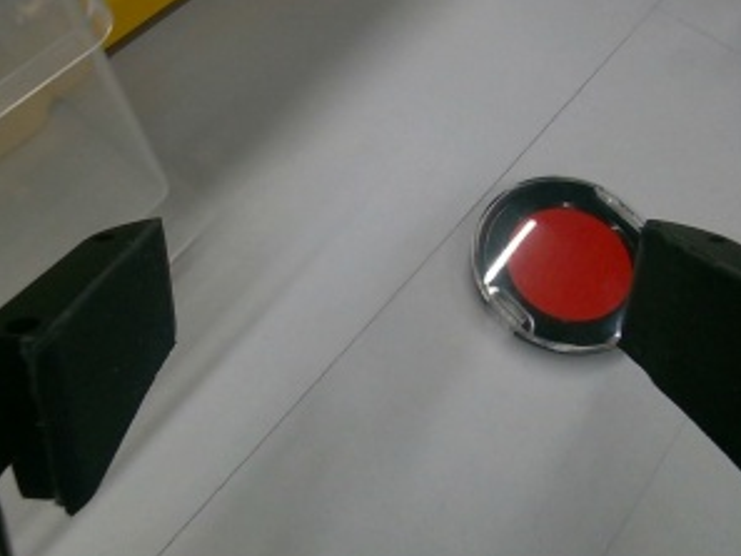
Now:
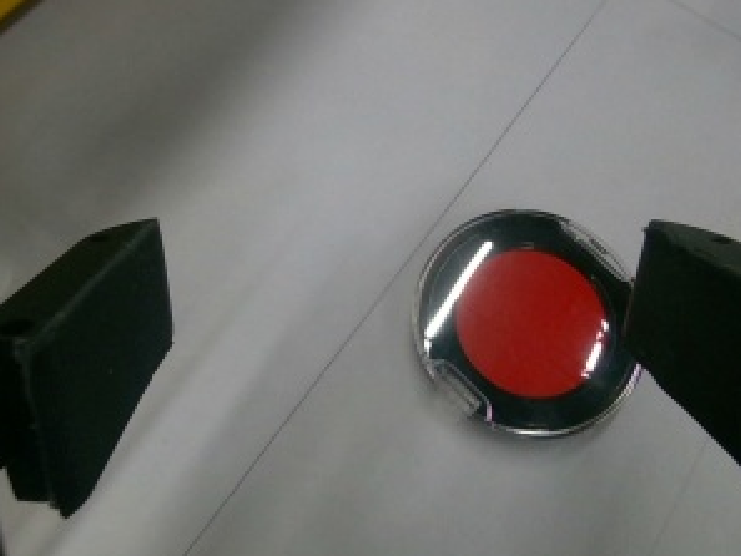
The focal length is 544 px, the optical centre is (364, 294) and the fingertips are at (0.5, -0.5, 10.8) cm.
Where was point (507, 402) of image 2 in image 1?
[548, 322]
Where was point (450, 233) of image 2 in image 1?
[502, 192]
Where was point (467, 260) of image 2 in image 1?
[517, 215]
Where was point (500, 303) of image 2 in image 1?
[544, 248]
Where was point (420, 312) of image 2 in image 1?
[477, 252]
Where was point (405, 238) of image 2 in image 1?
[465, 197]
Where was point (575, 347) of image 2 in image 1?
[605, 283]
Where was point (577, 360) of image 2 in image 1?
[607, 293]
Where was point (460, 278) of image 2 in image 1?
[511, 228]
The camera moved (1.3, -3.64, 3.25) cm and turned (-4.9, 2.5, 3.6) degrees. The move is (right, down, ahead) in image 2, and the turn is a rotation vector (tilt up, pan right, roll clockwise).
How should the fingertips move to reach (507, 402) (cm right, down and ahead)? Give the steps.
Same point in image 1: (548, 322)
Lens distortion: small
With the camera's turn undone = (548, 322) rotated by (4.9, -2.5, -3.6) degrees = (522, 265)
Disparity in y = 265 − 402 = -137 px
Pixels from centre = 265 − 294 = -29 px
Depth = (focal length × move down − pixels from centre × move ahead) ÷ disparity = (544 × (-3.64) − (-29) × 3.25) ÷ (-137) = (-1980.16 − (-94.25)) ÷ (-137) = -1885.91 ÷ (-137) = 13.8 cm
Right of the camera = (x − centre x) × depth ÷ focal length = (507 − 364) × 13.8 ÷ 544 = 3.6 cm
Down from the camera = (y − centre y) × depth ÷ focal length = (402 − 294) × 13.8 ÷ 544 = 2.7 cm
Offset = (right, down, depth) − fingertips = (3.6, 2.7, 13.8) − (0.5, -0.5, 10.8) = (3.1, 3.2, 3.0) cm
Would closing now pinch that exact spot? no
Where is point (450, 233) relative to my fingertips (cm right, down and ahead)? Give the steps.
Same point in image 1: (502, 192)
Lens distortion: small
With the camera's turn undone = (502, 192) rotated by (4.9, -2.5, -3.6) degrees = (471, 136)
Disparity in y = 136 − 233 = -97 px
Pixels from centre = 136 − 294 = -158 px
Depth = (focal length × move down − pixels from centre × move ahead) ÷ disparity = (544 × (-3.64) − (-158) × 3.25) ÷ (-97) = (-1980.16 − (-513.5)) ÷ (-97) = -1466.66 ÷ (-97) = 15.1 cm
Right of the camera = (x − centre x) × depth ÷ focal length = (450 − 364) × 15.1 ÷ 544 = 2.4 cm
Down from the camera = (y − centre y) × depth ÷ focal length = (233 − 294) × 15.1 ÷ 544 = -1.7 cm
Offset = (right, down, depth) − fingertips = (2.4, -1.7, 15.1) − (0.5, -0.5, 10.8) = (1.9, -1.2, 4.3) cm
Would closing now pinch that exact spot? no
